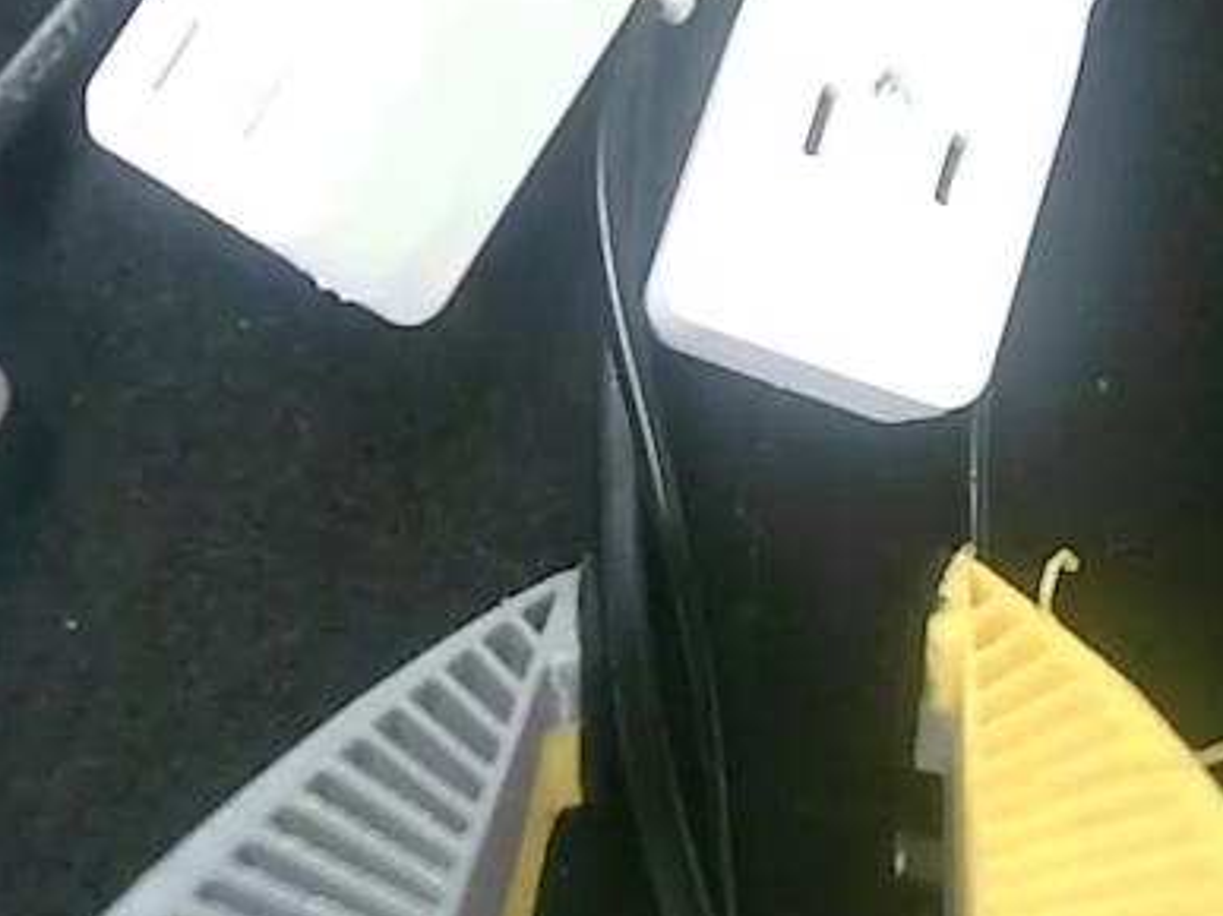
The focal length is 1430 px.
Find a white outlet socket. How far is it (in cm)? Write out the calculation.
Pixel: (876, 102)
Edges: (731, 34), (1058, 143)
Apparent span = sqrt((1058 - 731)^2 + (143 - 34)^2) = 345 px
True span: about 3.1 cm
Distance from the camera = focal length * true span / apparent span = 1430 * 3.1 / 345 = 12.8 cm
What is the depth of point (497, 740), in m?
0.109
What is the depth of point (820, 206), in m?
0.124
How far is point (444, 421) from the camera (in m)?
0.140
